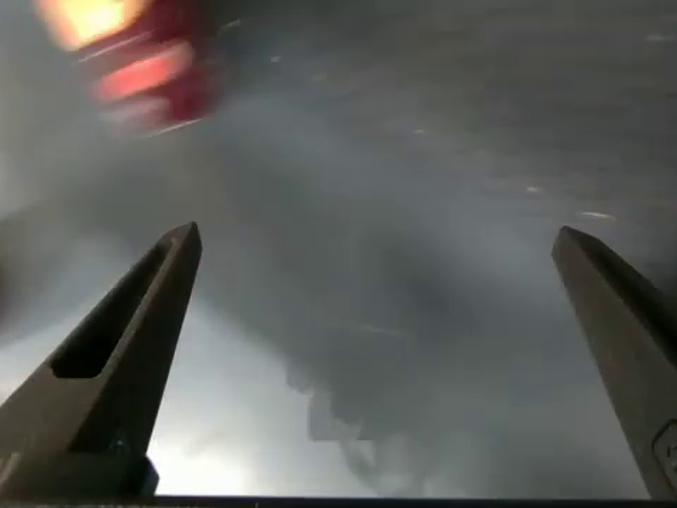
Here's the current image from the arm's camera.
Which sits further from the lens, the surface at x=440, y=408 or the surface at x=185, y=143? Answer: the surface at x=185, y=143
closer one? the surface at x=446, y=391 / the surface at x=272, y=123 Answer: the surface at x=446, y=391
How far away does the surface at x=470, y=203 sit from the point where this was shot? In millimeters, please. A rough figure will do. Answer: 312 millimetres
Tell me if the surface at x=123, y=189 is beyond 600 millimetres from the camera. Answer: no
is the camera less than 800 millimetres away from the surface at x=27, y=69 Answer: yes
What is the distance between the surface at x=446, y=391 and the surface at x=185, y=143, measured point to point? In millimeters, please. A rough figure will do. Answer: 241 millimetres
